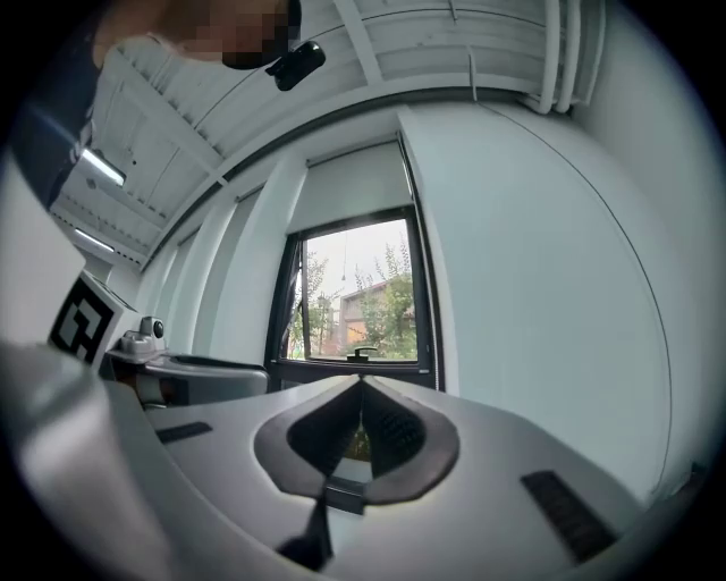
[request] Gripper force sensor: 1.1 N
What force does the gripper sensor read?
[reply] The gripper force sensor reads 1.1 N.
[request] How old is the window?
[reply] I can't tell the window's age from a photo.
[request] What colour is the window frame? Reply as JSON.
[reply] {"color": "black"}
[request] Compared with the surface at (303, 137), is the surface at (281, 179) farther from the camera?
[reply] No
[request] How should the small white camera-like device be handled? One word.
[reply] Gently
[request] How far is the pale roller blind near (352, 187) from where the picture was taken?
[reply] Looks like 91.8 centimeters.
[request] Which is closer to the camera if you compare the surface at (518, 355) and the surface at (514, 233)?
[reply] The surface at (518, 355) is in front.
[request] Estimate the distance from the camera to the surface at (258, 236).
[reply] 73.9 centimeters, roughly.
